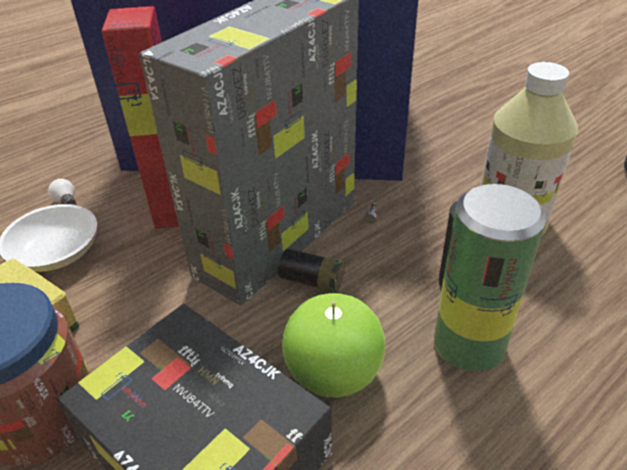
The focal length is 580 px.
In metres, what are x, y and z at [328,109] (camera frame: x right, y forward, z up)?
(0.012, 0.469, 0.101)

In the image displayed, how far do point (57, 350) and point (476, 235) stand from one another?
0.26 m

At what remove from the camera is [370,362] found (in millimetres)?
379

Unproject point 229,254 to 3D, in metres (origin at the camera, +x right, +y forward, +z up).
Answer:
(-0.063, 0.441, -0.014)

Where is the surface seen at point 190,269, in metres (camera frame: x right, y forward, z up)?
(-0.104, 0.496, -0.030)

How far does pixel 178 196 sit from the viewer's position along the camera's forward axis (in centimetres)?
44.0

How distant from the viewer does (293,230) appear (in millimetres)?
498

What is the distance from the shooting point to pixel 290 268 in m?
0.48

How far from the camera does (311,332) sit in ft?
1.24

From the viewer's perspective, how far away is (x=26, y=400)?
0.34 meters

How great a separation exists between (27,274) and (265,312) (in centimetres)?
18.6

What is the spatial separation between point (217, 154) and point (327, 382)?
0.16 meters

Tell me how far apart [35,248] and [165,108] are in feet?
0.76

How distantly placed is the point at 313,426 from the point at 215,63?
0.734 feet

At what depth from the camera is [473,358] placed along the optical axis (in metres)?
0.41

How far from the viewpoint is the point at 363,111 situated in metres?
0.55

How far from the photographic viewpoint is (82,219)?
0.55 meters

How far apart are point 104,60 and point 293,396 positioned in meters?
0.37
